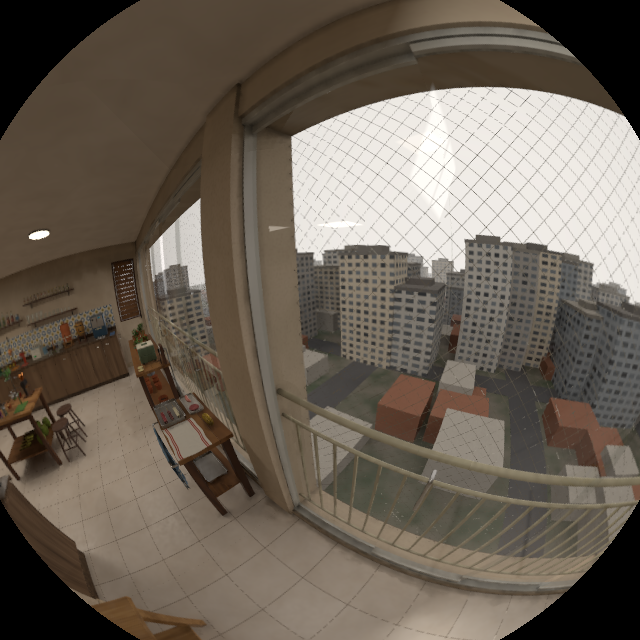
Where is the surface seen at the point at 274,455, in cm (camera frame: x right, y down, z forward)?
(-24.4, 72.7, 101.6)

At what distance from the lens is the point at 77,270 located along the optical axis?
2326 millimetres

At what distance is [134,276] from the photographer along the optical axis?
339.6 centimetres

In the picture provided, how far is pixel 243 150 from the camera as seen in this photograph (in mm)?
631

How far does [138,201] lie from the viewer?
1.49 metres

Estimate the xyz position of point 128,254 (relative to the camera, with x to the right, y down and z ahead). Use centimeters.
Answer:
(-393.6, -134.6, 320.0)

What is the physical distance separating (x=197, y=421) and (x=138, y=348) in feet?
4.82

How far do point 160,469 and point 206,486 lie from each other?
1.01 metres

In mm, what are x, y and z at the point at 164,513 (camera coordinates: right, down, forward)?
(-1294, 1611, 994)

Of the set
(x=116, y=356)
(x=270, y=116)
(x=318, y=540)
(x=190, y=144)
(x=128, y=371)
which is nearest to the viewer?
(x=270, y=116)

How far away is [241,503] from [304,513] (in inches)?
21.39

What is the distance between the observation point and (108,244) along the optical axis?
105.82 inches

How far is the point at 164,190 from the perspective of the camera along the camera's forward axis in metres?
1.30

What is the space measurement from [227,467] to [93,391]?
3660mm

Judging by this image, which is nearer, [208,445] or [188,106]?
[188,106]

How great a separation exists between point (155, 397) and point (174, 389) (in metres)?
0.46

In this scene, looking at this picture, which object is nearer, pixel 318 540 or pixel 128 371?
pixel 318 540

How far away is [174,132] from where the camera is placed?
2.355 feet

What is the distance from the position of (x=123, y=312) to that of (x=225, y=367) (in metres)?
4.36

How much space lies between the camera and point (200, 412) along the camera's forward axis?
4.339 feet

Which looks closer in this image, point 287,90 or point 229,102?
point 287,90

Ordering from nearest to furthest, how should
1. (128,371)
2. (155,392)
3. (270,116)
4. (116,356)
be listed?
1. (270,116)
2. (155,392)
3. (116,356)
4. (128,371)

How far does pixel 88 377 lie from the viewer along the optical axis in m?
2.37
